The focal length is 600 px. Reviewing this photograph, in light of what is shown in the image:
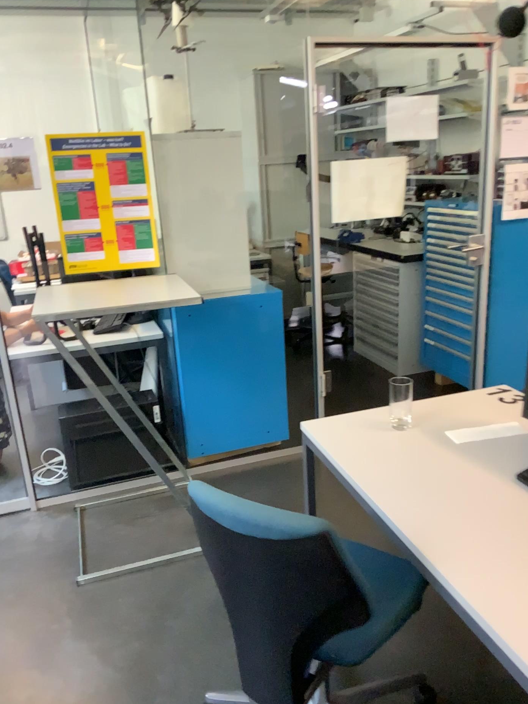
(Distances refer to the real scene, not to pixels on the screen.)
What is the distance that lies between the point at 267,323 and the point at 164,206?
31.9 inches

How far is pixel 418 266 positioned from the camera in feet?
13.9

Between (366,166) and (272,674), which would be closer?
(272,674)

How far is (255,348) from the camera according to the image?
3.20 metres

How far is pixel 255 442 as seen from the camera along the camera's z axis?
11.0ft

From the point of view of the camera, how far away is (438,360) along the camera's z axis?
4.16 meters

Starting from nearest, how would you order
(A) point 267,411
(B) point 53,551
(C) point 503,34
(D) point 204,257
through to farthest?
1. (B) point 53,551
2. (D) point 204,257
3. (A) point 267,411
4. (C) point 503,34

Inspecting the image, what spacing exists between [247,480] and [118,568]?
867 millimetres

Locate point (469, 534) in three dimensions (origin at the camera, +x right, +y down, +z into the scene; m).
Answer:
(0.47, 0.41, 1.37)

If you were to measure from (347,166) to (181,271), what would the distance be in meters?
1.06

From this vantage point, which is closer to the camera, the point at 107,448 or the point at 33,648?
the point at 33,648

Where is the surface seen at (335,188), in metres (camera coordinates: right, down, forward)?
(0.38, -0.87, 3.21)

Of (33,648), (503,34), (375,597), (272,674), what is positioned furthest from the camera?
(503,34)

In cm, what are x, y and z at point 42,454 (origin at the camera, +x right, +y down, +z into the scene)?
(-125, 57, 339)

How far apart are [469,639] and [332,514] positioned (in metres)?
1.00

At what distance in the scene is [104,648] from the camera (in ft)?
6.75

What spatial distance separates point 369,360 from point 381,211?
183 cm

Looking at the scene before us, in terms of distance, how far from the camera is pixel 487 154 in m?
3.40

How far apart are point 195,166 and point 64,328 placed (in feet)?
3.46

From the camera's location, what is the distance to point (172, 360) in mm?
3043

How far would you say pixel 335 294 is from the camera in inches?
192

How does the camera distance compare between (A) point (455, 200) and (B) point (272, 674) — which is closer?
(B) point (272, 674)

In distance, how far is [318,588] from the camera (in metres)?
1.23
